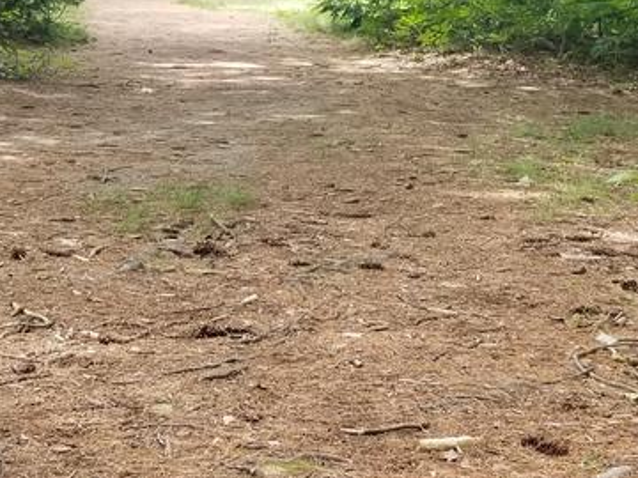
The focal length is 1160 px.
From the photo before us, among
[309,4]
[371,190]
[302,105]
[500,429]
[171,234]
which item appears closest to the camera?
[500,429]

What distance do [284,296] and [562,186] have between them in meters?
2.68

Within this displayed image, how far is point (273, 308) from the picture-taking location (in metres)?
4.17

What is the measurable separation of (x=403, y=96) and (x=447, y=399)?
25.5 feet

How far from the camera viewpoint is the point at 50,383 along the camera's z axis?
3406mm

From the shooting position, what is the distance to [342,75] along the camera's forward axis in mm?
12846

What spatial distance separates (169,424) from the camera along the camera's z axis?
123 inches

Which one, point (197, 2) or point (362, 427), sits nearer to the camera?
point (362, 427)

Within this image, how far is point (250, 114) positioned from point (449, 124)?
1648 millimetres

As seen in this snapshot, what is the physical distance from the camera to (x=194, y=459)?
290 centimetres

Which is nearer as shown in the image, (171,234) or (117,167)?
(171,234)

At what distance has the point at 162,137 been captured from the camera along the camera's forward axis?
26.9ft

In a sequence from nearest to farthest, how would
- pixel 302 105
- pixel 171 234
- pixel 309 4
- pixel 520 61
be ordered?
pixel 171 234, pixel 302 105, pixel 520 61, pixel 309 4

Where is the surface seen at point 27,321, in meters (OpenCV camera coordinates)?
(-0.98, 0.27, 3.96)

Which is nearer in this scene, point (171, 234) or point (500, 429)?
point (500, 429)

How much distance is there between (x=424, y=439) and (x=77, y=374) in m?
1.10

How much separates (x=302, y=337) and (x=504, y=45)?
11.1 metres

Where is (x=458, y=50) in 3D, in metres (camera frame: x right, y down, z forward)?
(1.79, -2.44, 14.75)

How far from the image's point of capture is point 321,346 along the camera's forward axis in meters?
3.76

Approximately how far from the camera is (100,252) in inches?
193

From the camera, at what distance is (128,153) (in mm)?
7492

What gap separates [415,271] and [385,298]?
0.41 m

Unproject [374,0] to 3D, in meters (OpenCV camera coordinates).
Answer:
(0.82, -3.51, 16.78)
